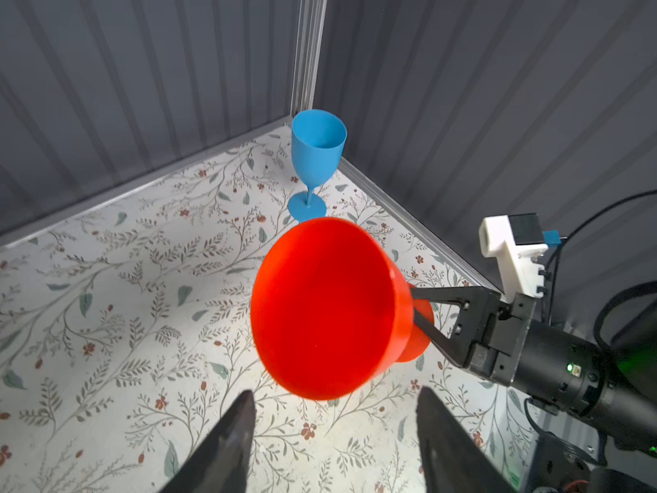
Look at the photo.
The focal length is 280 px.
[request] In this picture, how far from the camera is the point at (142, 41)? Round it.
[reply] 40cm
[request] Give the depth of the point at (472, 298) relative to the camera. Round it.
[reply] 24cm
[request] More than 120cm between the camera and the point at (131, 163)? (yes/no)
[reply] no
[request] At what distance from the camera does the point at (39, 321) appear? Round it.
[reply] 36cm
